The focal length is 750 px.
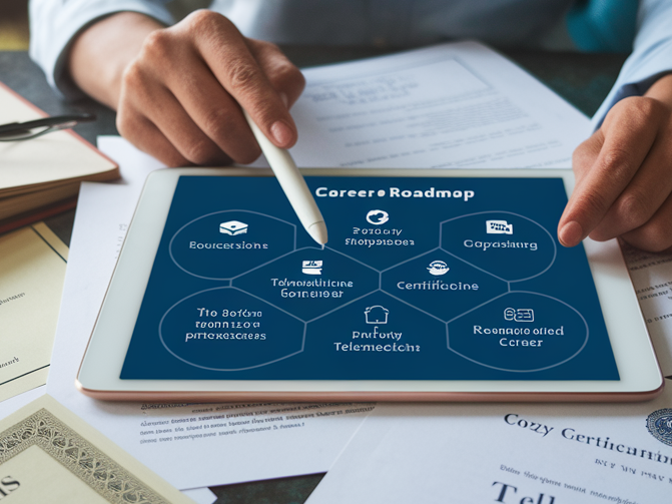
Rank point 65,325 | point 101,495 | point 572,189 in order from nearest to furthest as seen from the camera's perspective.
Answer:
1. point 101,495
2. point 65,325
3. point 572,189

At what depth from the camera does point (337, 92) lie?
752 mm

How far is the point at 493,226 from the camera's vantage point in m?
0.54

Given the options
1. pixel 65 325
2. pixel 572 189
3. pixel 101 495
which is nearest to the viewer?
pixel 101 495

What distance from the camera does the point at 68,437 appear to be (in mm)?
414

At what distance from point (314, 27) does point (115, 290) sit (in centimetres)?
61

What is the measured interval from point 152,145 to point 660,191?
15.8 inches

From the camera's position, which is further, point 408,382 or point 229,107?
point 229,107

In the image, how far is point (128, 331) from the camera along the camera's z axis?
1.51 feet

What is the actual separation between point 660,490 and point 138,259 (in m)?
0.35

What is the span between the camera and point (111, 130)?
0.70 meters

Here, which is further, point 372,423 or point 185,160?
point 185,160

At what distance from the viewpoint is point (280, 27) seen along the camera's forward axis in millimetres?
979

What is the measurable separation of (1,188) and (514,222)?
38 centimetres

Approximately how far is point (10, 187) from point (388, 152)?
0.31 m

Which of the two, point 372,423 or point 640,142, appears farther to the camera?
point 640,142

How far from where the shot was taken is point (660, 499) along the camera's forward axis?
392mm

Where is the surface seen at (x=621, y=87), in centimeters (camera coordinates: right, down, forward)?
(26, -15, 68)

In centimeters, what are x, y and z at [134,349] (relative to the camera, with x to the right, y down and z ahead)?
(-12, 6, 45)

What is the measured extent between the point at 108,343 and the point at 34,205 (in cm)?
19

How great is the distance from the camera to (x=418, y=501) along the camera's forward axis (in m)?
0.39

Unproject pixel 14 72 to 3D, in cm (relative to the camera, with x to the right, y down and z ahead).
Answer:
(-35, -20, 80)

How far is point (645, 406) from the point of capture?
44cm
